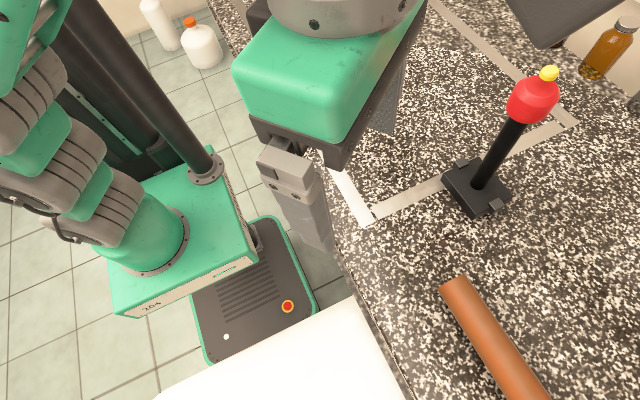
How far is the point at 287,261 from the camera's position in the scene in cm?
134.4

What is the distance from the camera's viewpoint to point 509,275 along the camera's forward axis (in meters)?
0.595

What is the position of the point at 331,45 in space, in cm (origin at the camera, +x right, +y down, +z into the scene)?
(0.4, -5.7, 11.9)

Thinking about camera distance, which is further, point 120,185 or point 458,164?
point 458,164

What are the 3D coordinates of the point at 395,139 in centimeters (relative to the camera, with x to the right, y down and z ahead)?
(17.9, -14.3, 76.1)

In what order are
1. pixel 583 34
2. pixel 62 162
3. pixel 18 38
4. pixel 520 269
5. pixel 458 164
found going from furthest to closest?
pixel 583 34 → pixel 458 164 → pixel 520 269 → pixel 62 162 → pixel 18 38

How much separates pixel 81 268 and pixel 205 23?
201.7 centimetres

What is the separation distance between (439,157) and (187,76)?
7.104 ft

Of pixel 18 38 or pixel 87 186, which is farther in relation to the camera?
pixel 87 186

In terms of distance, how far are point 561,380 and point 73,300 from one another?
200.8 centimetres

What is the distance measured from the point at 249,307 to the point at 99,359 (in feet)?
2.756

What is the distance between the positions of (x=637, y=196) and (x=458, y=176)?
0.344 m

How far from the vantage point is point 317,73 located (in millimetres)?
113

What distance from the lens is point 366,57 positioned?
0.119 m

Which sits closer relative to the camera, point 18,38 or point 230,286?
point 18,38

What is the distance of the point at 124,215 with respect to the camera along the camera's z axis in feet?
1.760

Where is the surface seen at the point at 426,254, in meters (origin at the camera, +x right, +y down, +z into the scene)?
(0.208, 0.107, 0.630)

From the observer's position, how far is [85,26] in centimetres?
41.7

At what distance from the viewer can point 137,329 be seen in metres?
1.540

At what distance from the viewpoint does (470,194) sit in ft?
2.113

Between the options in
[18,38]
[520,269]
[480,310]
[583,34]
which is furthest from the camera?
[583,34]

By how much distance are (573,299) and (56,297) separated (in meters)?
2.139

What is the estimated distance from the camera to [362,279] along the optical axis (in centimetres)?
62.2
